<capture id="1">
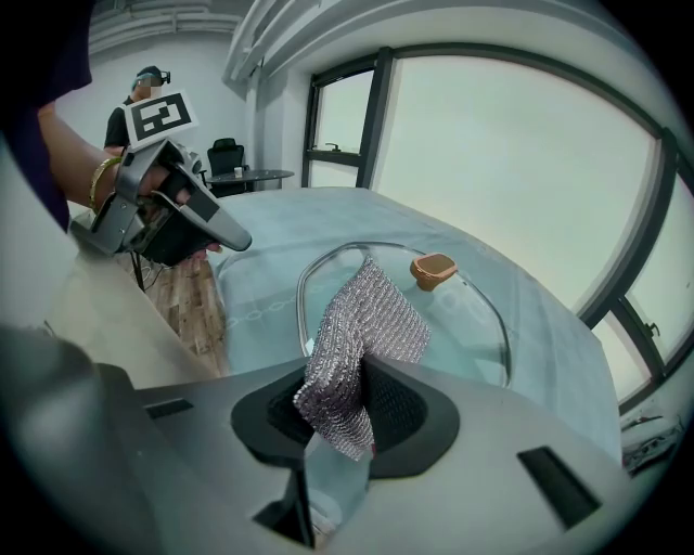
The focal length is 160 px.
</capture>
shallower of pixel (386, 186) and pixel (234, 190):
pixel (386, 186)
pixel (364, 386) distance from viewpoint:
8.9 centimetres
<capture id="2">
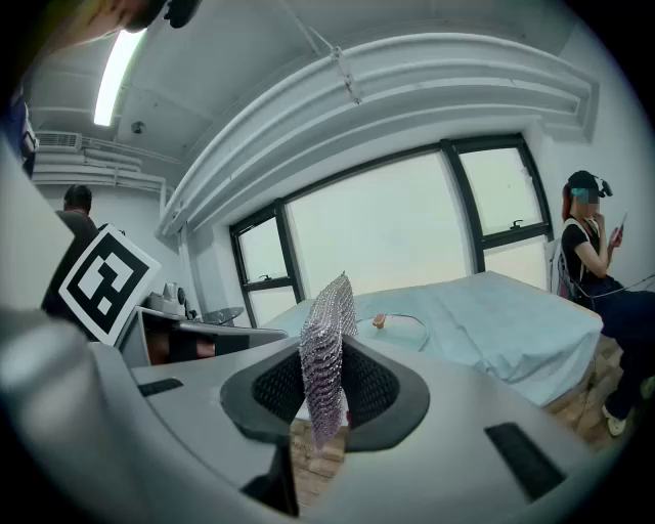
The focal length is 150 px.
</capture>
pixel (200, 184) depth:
121.6 centimetres
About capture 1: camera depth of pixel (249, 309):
16.8 centimetres
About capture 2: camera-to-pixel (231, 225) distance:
202.0 centimetres
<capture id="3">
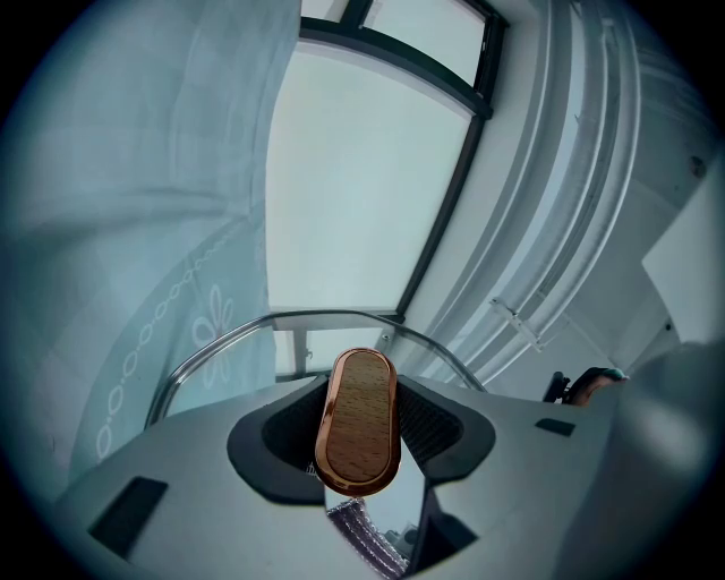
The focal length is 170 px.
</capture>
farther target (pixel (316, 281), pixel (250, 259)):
pixel (316, 281)
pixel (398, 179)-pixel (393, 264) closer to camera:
pixel (398, 179)
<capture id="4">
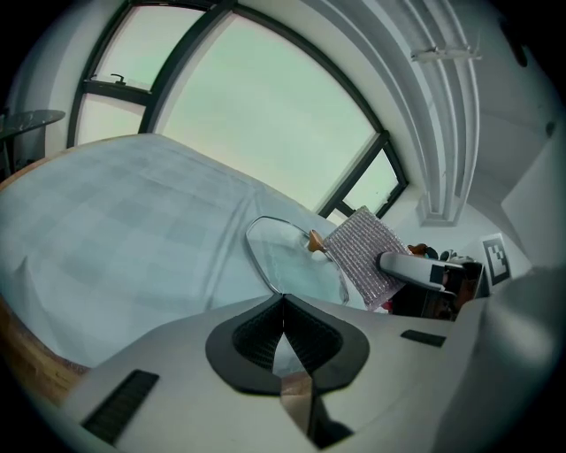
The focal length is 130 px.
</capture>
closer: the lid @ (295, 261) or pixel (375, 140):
the lid @ (295, 261)
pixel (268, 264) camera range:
24.5 centimetres
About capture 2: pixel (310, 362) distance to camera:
7.4 centimetres
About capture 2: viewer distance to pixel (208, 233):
185.2 centimetres
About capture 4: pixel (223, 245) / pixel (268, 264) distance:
8.9 centimetres
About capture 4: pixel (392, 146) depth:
104.7 centimetres
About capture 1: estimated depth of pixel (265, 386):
6.0 centimetres
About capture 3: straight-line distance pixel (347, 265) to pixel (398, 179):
61.7 centimetres
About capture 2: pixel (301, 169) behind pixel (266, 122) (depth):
36.4 centimetres
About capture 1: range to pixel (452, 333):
18.1 centimetres
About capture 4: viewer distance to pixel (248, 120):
77.6 centimetres
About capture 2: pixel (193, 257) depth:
203.7 centimetres
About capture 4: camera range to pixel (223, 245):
21.5 centimetres
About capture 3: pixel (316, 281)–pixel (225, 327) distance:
89.2 centimetres
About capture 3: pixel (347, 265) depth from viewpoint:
111.8 centimetres
